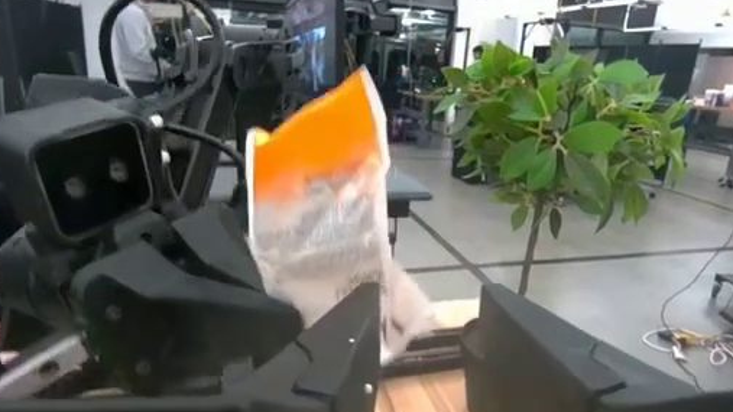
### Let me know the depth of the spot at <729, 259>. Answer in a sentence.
The spot at <729, 259> sits about 3.35 meters away.

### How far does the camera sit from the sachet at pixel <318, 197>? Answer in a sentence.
Its depth is about 0.13 meters.

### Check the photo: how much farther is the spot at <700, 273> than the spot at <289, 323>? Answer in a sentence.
The gap is 2.94 meters.

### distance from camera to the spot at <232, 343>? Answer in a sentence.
That's 0.16 meters.

